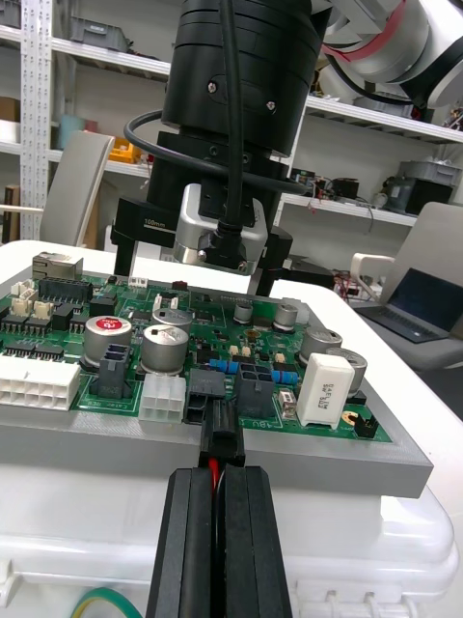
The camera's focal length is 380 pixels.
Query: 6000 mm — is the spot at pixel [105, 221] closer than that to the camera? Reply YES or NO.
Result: YES
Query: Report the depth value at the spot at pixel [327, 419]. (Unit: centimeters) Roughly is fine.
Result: That's 14 cm.
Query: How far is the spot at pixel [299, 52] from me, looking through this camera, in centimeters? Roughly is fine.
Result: 21 cm from the camera.
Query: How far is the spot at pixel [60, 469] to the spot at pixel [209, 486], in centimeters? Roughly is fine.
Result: Close to 5 cm.
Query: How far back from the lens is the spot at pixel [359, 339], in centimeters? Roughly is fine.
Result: Approximately 65 cm.
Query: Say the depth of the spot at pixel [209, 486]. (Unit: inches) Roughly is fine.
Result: Roughly 4 in from the viewpoint.
